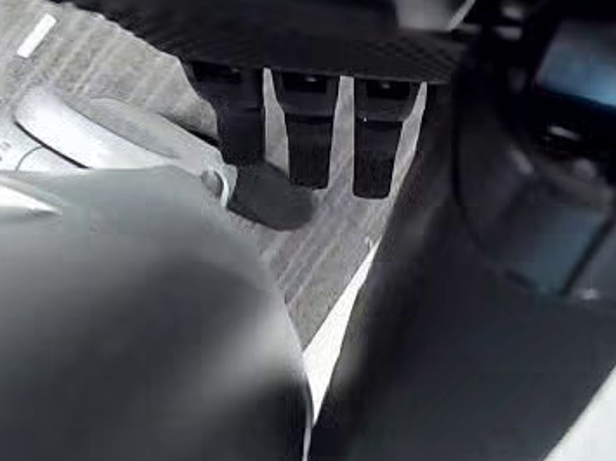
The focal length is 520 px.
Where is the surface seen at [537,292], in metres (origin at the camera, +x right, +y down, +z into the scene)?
(0.023, 0.006, 0.050)

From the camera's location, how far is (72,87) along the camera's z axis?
66.3cm

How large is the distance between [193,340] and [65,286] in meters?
0.018

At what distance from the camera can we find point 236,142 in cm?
15.8

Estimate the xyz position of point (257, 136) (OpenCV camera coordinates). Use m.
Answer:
(-0.014, -0.027, 0.155)

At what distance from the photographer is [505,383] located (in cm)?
5.8

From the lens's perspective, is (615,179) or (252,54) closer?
(615,179)

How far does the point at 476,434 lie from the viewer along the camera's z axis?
6.5cm

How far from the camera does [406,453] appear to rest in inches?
2.77

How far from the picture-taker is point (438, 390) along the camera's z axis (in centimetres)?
6.2

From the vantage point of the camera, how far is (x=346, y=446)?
76mm

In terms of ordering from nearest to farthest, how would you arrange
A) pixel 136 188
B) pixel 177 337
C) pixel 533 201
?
1. pixel 533 201
2. pixel 177 337
3. pixel 136 188

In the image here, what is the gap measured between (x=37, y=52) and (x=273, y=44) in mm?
670

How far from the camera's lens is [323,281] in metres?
0.757

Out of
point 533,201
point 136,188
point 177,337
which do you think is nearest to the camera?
point 533,201

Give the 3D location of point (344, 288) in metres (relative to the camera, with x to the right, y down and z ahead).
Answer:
(0.054, 0.085, 0.771)

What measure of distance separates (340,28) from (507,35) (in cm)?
2.1

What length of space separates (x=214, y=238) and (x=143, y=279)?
0.024 meters

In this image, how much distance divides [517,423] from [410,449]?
0.60 inches

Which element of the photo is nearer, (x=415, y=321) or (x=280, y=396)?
(x=415, y=321)

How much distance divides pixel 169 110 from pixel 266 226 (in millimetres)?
189

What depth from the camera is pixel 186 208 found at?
0.346 ft
